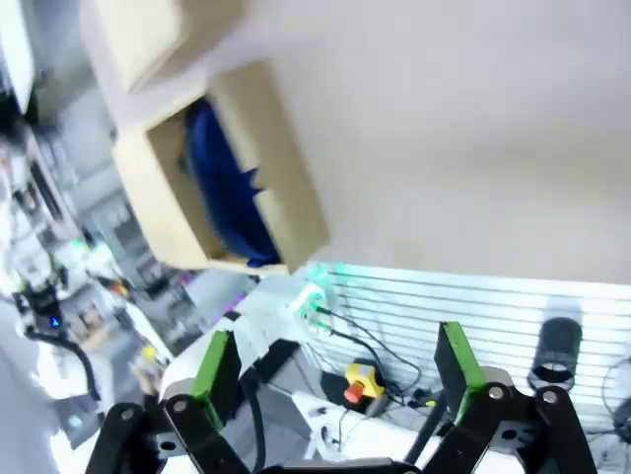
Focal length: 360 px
Prompt: Looking at this photo, is the point at <575, 225> farther from the camera than the point at <143, 130>? Yes or no?
Response: No.

Prompt: What's the range from the camera to the point at <241, 216>? I need it in metres.
Response: 0.425 meters.

Prompt: What depth would a depth sensor at the camera report for the point at <508, 169>? I need it in metres.
Response: 0.281 meters.

Prompt: Okay, the point at <517, 423> versus the point at <177, 94>: which one's closer to the camera?
Response: The point at <517, 423>.

Prompt: The point at <241, 216> to the point at <177, 94>, how far? I need it in metres.
Response: 0.244 meters.

Prompt: Roughly how far is the point at <508, 169> from the point at <143, 130> in the actual scene? I need it in metres.
Response: 0.452 meters.

Prompt: How far is the point at <111, 439> from me, looking through this camera? I need it in metres.
Response: 0.082 meters.

